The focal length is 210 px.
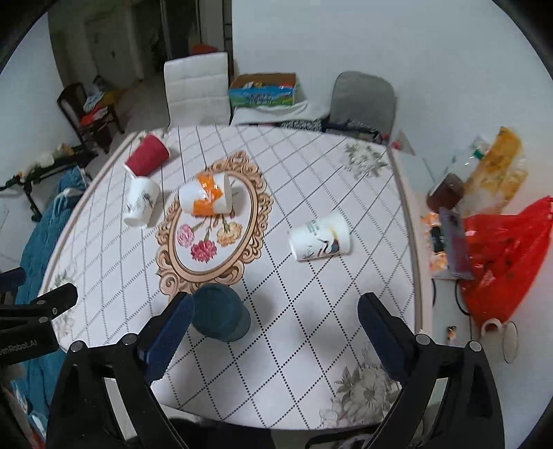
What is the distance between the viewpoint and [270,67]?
2.962ft

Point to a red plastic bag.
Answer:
[501, 256]

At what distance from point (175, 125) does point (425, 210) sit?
4.221 ft

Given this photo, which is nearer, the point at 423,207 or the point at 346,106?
the point at 423,207

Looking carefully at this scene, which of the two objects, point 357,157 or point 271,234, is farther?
point 357,157

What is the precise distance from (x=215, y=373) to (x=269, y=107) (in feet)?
3.430

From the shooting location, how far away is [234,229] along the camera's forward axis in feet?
1.118

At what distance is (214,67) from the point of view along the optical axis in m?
0.802

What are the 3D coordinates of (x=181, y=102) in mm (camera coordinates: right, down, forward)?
(-523, -741, 943)

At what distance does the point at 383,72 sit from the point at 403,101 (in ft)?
0.648

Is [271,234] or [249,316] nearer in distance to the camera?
[249,316]

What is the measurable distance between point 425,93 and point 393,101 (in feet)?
0.914

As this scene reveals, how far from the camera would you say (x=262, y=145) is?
1.497 ft

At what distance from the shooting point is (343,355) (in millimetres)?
245

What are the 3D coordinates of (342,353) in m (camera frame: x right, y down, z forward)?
(0.092, 0.162, 0.247)

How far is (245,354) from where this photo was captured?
0.804ft

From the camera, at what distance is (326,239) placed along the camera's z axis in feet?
0.915

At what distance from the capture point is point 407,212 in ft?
1.234
